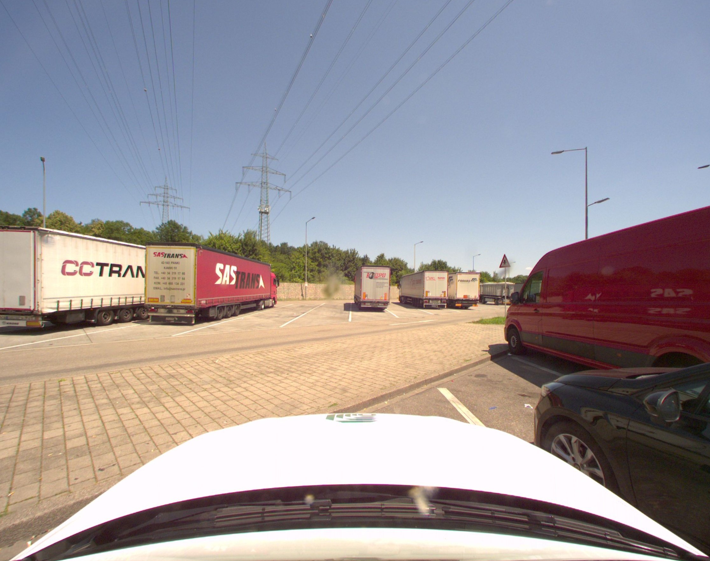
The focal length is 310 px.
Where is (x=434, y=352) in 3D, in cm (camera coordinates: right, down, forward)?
(197, 178, 765)

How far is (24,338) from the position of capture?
34.9ft

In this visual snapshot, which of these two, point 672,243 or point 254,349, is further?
point 254,349

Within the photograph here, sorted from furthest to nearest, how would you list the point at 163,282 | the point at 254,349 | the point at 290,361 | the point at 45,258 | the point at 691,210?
the point at 163,282
the point at 45,258
the point at 254,349
the point at 290,361
the point at 691,210

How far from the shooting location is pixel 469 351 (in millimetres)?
7990

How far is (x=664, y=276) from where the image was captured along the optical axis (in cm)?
404

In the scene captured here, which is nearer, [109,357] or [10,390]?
[10,390]

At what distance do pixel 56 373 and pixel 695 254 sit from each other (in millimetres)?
10333

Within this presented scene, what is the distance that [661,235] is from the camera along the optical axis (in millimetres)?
4179

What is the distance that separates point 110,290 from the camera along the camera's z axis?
14.5 m

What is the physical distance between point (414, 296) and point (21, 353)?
32595 mm

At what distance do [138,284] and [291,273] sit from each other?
33985 mm

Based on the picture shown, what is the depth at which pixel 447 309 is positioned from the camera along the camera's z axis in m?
32.3

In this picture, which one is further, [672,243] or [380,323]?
[380,323]

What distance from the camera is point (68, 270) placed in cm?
1234

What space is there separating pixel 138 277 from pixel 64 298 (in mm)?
4305

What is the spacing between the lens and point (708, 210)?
3656mm

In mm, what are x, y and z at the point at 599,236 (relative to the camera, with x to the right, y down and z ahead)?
(4086, -717, 5324)

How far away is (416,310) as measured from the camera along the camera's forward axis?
97.4 feet

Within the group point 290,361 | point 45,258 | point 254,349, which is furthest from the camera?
point 45,258

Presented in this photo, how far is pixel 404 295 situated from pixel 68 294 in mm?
36007

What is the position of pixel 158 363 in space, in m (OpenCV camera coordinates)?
(-4.40, 1.83, 6.70)

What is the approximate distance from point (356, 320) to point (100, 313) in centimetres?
1326
